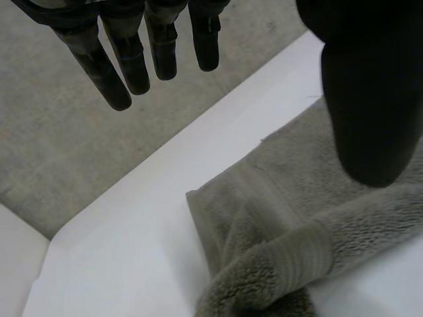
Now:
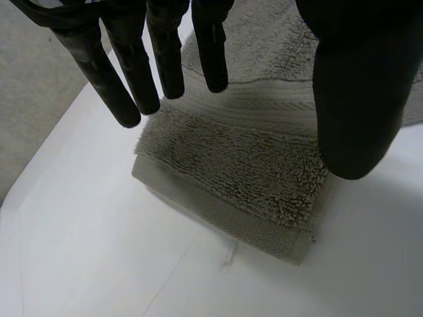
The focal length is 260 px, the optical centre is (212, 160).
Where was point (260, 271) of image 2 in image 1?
out of view
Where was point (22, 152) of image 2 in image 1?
[86, 196]
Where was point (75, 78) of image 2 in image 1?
[151, 143]
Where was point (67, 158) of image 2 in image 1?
[128, 219]
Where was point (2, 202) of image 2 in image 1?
[52, 236]
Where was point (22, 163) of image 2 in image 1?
[82, 205]
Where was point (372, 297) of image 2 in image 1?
out of view
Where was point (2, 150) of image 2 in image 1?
[71, 190]
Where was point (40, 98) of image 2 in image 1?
[117, 153]
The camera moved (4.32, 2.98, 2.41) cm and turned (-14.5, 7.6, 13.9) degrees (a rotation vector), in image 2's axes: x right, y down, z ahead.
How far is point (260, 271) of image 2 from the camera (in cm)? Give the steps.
Same point in image 1: out of view, so can't triangulate
Depth by eye ≈ 12.7 cm
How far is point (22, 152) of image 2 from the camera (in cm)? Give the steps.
Same point in image 1: (86, 196)
Lens distortion: small
Without the rotation = (86, 196) rotated by (14.5, -7.6, -13.9) degrees = (49, 166)
Disparity in x = 49 − 22 = 27 px
Pixels from centre = 49 − 212 = -163 px
Depth = (focal length × move right − pixels from centre × move ahead) ÷ disparity = (260 × 4.32 − (-163) × 2.41) ÷ 27 = (1123.2 − (-392.83)) ÷ 27 = 1516.03 ÷ 27 = 56.1 cm
